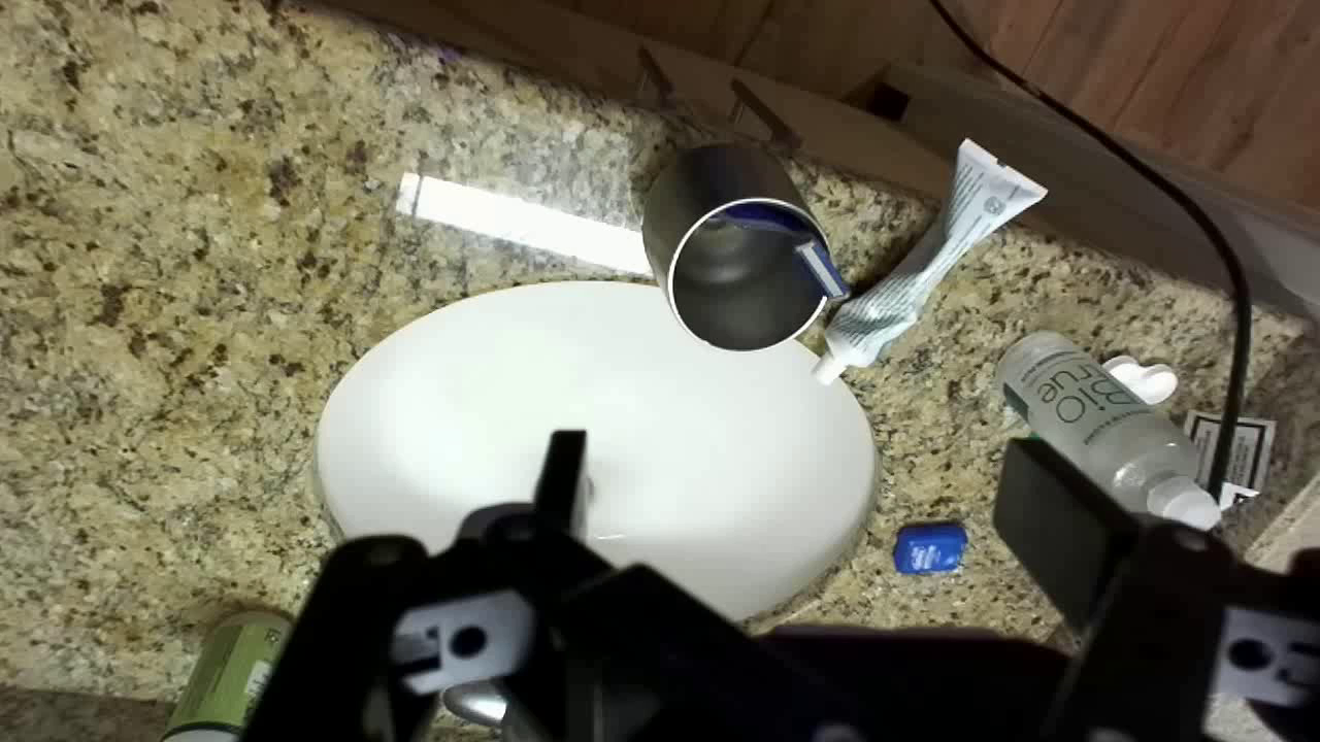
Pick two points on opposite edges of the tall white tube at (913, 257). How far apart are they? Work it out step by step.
True span ~ 14.5 cm
Edge pixels: (828, 343), (1005, 166)
Span in the image = sqrt((1005 - 828)**2 + (343 - 166)**2) = 250 px
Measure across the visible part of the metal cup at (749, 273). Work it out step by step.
True span ~ 11.0 cm
Edge pixels: (688, 151), (783, 340)
Span in the image = sqrt((783 - 688)**2 + (340 - 151)**2) = 212 px
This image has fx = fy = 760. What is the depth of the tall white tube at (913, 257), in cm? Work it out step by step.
Depth = focal length * true span / span in the image = 760 * 14.5 / 250 = 44.1 cm
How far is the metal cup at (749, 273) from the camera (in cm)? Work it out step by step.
Depth = focal length * true span / span in the image = 760 * 11.0 / 212 = 39.4 cm
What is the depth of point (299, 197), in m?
0.43
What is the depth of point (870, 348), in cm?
48.4
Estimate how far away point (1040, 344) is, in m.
0.52
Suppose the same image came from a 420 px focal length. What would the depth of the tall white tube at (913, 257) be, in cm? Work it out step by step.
Depth = focal length * true span / span in the image = 420 * 14.5 / 250 = 24.4 cm
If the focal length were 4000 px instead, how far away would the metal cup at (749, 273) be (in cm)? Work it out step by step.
Depth = focal length * true span / span in the image = 4000 * 11.0 / 212 = 207.5 cm
